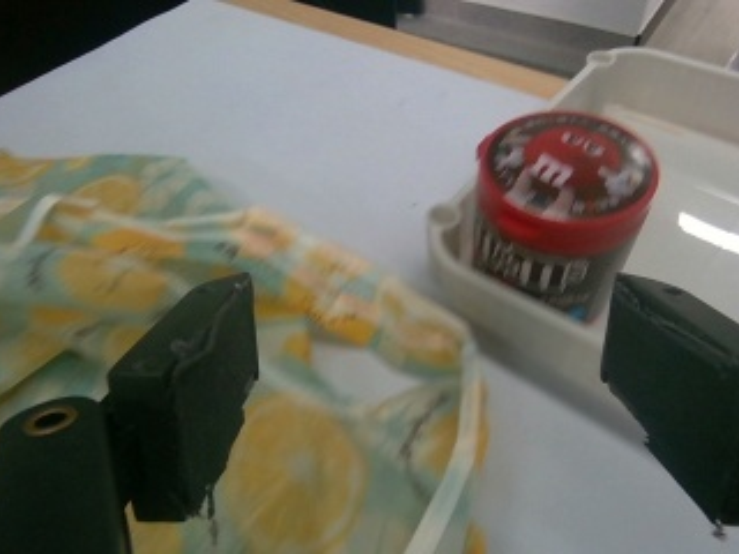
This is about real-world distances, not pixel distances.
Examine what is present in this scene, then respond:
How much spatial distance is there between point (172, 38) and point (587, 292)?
0.423m

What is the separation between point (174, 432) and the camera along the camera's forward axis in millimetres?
67

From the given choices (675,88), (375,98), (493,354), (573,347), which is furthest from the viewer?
(375,98)

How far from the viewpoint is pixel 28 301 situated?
18.1cm

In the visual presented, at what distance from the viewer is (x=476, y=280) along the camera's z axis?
203 mm

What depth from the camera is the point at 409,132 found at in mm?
329

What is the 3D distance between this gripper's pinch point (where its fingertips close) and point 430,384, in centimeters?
10.4

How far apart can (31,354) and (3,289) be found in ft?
0.180

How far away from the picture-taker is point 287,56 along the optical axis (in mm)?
405

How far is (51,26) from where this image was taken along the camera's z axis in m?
0.487

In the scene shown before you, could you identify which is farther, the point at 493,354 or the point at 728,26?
the point at 728,26

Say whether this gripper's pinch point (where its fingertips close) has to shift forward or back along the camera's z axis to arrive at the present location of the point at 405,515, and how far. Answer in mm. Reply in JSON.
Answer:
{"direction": "forward", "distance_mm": 54}

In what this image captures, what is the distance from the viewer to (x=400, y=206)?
288mm

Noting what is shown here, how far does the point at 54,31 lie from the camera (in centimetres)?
49.2

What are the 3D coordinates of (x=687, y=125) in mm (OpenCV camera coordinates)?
(193, -92, 295)

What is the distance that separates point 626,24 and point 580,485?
5.113ft

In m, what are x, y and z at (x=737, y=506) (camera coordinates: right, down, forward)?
(0.051, 0.032, 0.067)

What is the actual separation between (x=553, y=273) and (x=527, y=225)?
0.079 ft

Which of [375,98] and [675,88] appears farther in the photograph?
[375,98]

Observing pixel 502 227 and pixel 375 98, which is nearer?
pixel 502 227

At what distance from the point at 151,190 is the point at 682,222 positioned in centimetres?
28.1

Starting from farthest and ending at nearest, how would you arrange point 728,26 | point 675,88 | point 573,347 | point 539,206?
point 728,26, point 675,88, point 573,347, point 539,206

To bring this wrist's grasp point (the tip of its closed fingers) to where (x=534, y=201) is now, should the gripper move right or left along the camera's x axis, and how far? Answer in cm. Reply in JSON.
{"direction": "right", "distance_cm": 4.4}

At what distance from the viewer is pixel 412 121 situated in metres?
0.336

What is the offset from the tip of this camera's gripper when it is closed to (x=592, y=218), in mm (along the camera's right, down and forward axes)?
(61, -26, 52)

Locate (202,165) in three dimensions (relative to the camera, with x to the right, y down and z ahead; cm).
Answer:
(-10.8, -7.3, 33.0)

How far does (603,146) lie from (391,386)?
0.421 feet
